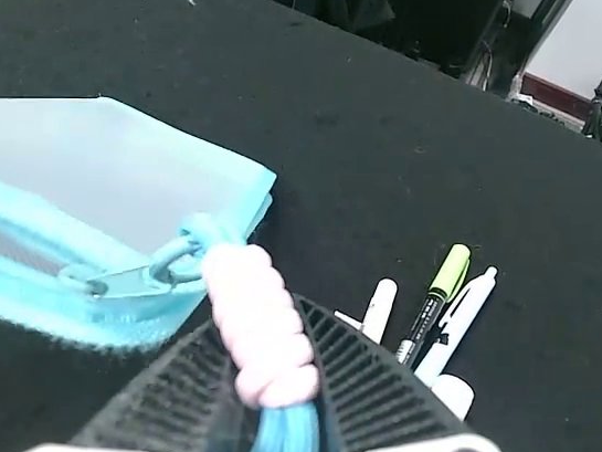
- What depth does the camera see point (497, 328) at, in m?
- 0.290 meters
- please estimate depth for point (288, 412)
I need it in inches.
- 3.9 inches
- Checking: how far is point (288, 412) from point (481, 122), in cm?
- 33.4 centimeters
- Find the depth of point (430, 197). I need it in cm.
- 33.3 centimeters
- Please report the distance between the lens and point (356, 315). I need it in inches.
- 11.1 inches
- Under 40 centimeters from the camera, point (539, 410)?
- yes
